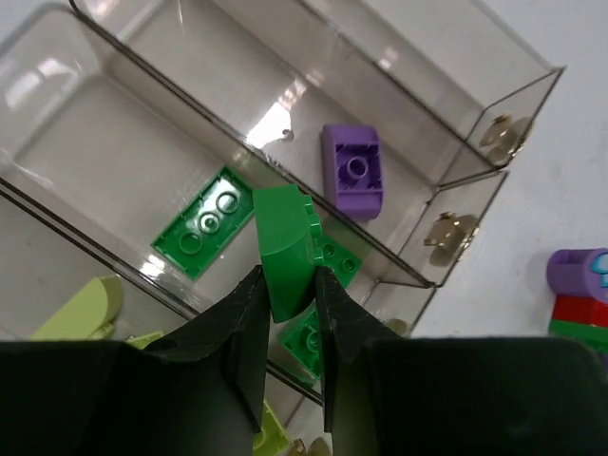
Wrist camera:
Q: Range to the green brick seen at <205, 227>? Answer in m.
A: 0.22 m
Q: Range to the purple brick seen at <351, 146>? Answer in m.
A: 0.23 m
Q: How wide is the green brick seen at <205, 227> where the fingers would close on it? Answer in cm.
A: 3 cm
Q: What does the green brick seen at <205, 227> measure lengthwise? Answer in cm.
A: 6 cm
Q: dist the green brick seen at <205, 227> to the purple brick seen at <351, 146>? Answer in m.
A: 0.10 m
